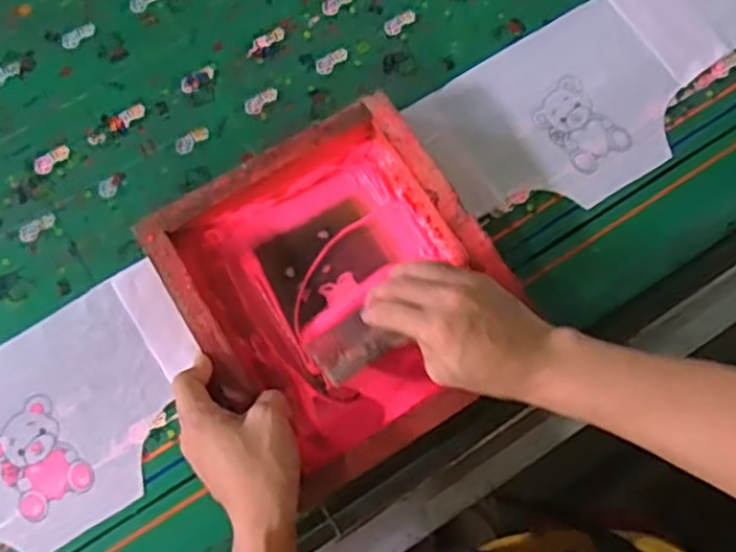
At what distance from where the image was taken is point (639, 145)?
0.638m

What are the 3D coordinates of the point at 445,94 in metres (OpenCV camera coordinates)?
(0.072, -0.167, 0.655)

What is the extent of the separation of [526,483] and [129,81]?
68.2 cm

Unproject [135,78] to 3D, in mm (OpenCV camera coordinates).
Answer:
(-215, -182, 661)

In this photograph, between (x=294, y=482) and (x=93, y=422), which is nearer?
(x=294, y=482)

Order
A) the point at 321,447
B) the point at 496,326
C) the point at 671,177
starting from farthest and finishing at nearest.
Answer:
the point at 671,177
the point at 321,447
the point at 496,326

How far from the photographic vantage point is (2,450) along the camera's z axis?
574 mm

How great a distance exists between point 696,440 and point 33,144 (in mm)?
584

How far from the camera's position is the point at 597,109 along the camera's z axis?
2.129 feet

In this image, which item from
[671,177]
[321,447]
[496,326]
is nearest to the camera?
[496,326]

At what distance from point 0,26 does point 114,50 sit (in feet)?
0.360

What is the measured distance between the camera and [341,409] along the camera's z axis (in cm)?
58.3

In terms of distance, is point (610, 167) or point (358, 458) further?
point (610, 167)

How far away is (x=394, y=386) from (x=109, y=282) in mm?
258

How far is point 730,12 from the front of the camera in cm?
67.5

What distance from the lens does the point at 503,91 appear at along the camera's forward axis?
25.62 inches

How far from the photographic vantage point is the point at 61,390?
1.923 ft

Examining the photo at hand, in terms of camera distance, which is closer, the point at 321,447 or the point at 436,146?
the point at 321,447

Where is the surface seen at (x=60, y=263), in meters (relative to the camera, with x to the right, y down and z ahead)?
(-0.264, -0.010, 0.614)

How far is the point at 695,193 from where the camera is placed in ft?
2.079

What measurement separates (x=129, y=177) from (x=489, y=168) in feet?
1.053

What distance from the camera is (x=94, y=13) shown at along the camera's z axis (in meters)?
0.677

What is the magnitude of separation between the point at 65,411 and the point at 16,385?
0.158ft
